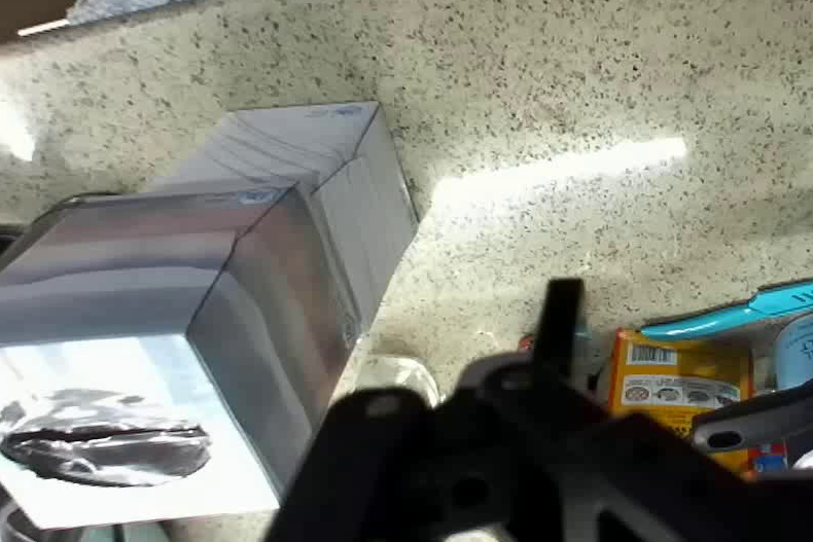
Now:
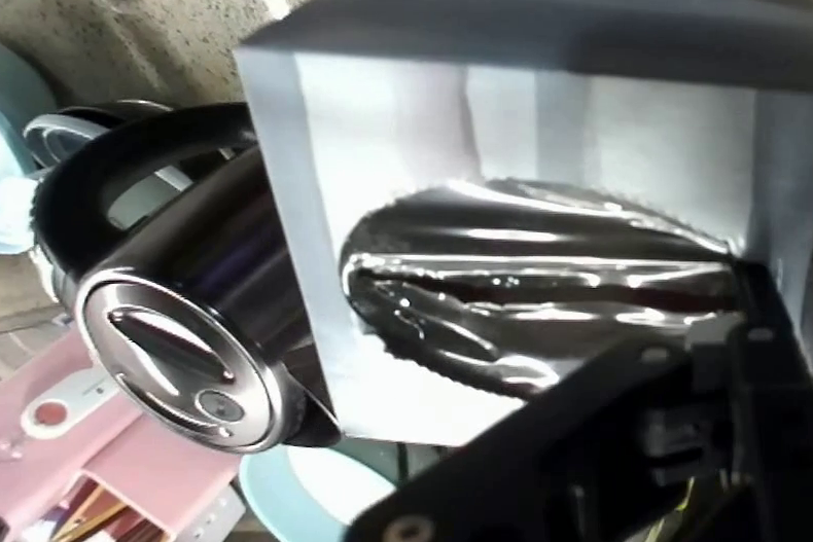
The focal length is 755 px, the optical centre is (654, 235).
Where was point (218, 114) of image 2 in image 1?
out of view
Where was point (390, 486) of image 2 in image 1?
out of view
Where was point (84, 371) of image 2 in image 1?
out of view
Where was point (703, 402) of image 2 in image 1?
on the gripper
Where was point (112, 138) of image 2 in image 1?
out of view
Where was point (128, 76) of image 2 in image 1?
out of view
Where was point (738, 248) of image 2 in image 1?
hidden
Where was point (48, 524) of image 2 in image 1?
out of view
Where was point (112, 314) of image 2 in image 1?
out of view
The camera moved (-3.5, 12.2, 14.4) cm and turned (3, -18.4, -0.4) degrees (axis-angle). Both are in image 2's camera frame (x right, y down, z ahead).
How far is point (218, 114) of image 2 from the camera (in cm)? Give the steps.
In image 1: out of view, so can't triangulate
Depth by eye ≈ 51.3 cm
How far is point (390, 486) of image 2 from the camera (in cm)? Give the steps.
In image 1: out of view, so can't triangulate
Depth by eye ≈ 69.0 cm
